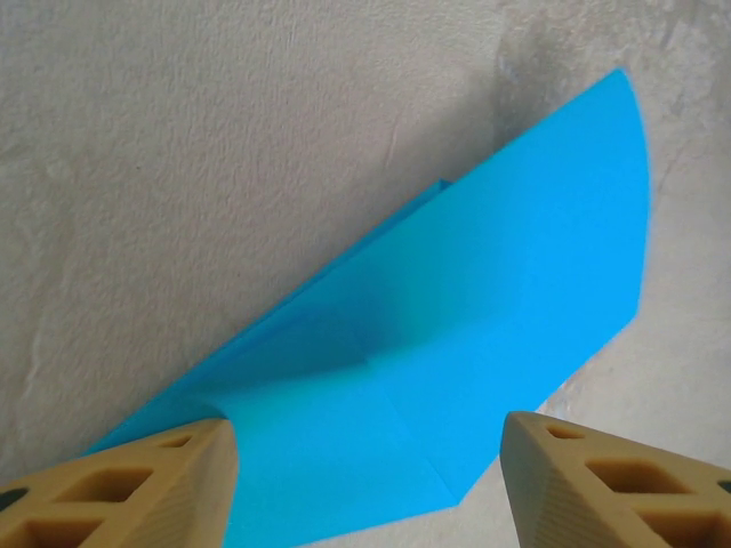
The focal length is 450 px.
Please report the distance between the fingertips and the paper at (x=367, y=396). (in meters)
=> Approximately 0.018 meters
